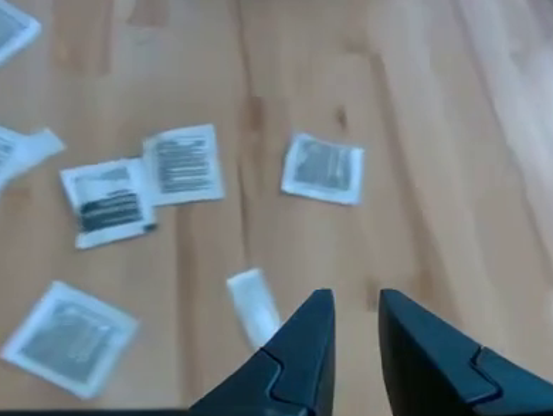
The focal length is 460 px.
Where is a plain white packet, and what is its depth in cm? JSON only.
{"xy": [250, 294], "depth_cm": 29.8}
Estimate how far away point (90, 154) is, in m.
0.310
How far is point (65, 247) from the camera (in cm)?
28.4
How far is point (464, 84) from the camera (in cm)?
40.9
